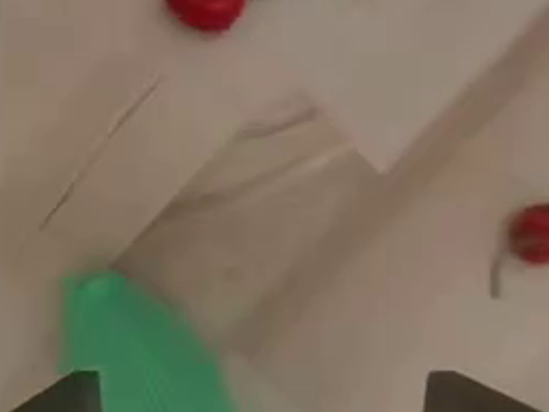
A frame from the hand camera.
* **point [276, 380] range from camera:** 244 mm
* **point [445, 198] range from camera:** 252 mm
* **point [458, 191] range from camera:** 252 mm
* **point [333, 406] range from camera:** 251 mm
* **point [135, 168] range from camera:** 224 mm
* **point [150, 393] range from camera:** 215 mm
